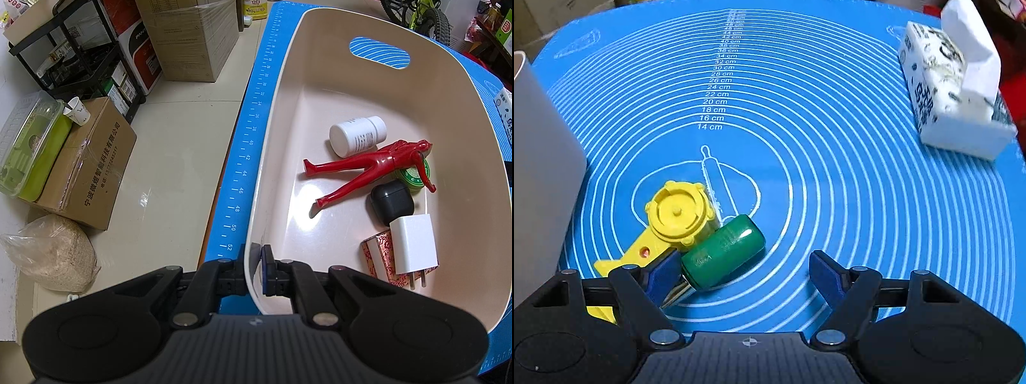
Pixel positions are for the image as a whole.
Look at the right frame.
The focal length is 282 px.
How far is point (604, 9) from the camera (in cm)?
78.3
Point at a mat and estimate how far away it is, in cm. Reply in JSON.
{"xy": [826, 95], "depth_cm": 24.3}
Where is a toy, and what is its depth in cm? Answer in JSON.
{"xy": [672, 220], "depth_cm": 17.4}
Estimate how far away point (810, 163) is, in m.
0.211
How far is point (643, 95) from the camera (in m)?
0.259
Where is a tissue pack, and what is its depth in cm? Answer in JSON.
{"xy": [955, 87], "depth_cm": 17.4}
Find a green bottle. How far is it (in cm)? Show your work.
Location: (724, 252)
Edges: (695, 246), (720, 281)
Size in the image = sqrt((720 - 695)^2 + (281 - 246)^2) = 43 px
Physical size ≈ 2.6 cm
Distance = focal length * physical size / size in the image = 282 * 2.6 / 43 = 17.1 cm
